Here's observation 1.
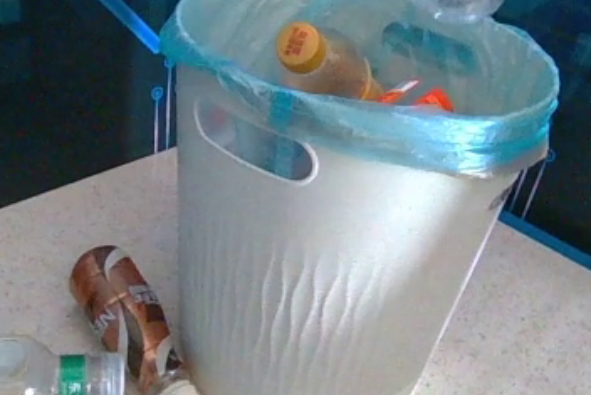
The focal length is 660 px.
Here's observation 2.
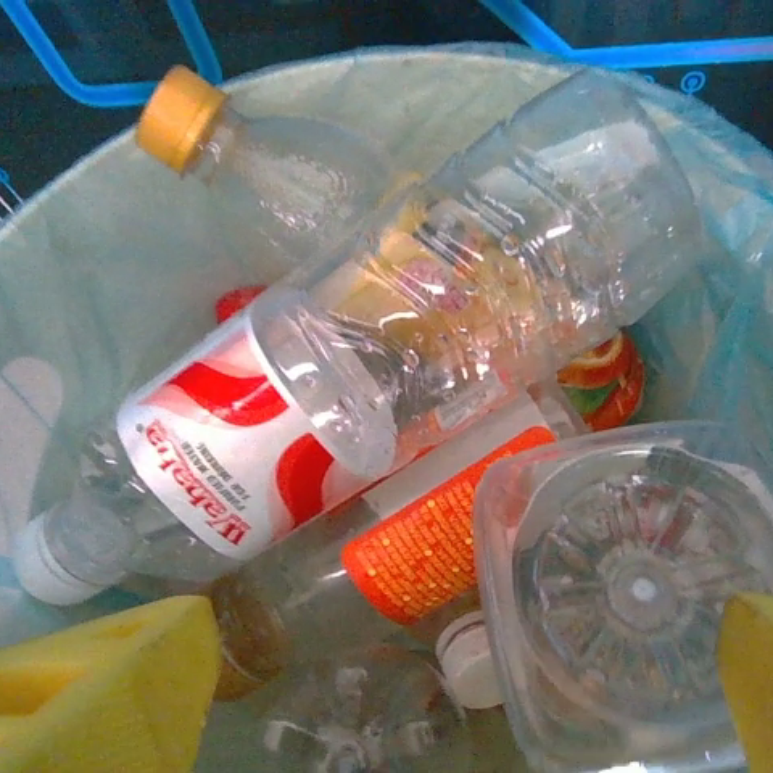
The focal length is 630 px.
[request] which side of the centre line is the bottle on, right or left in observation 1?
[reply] left
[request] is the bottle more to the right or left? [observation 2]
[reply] right
